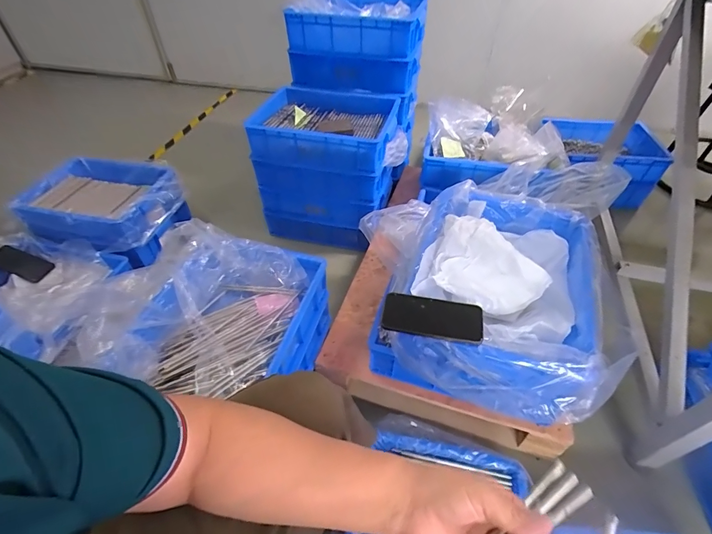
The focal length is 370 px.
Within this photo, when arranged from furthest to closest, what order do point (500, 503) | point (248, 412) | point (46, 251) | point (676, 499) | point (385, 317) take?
point (46, 251) → point (676, 499) → point (385, 317) → point (248, 412) → point (500, 503)

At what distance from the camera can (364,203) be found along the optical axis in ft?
3.596

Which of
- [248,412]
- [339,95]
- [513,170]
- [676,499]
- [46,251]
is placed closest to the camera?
[248,412]

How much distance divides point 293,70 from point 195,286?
803mm

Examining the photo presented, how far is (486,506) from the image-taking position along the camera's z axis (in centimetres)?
30.2

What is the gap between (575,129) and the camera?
4.722 ft

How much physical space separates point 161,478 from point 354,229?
97.3cm

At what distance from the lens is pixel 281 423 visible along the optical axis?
36.0 cm

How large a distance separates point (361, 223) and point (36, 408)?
81.6cm

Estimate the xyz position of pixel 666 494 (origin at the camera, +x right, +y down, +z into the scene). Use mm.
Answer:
(626, 458, 744)

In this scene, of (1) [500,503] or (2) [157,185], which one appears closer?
(1) [500,503]

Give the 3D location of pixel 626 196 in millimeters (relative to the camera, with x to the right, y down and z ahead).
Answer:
(990, -258, 1352)

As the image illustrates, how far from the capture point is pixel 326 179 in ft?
3.574

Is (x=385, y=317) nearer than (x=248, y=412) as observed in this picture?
No

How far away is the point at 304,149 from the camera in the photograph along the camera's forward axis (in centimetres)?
103.0

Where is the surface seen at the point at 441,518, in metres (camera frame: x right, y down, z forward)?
(0.072, 0.212, 0.311)

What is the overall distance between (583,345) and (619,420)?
0.479 m

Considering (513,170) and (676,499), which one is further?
(513,170)

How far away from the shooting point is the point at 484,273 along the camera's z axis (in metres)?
0.706

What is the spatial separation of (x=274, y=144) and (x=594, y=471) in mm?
1165

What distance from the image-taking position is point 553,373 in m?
0.557

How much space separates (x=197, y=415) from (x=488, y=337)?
0.443 m

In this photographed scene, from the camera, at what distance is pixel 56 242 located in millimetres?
1249
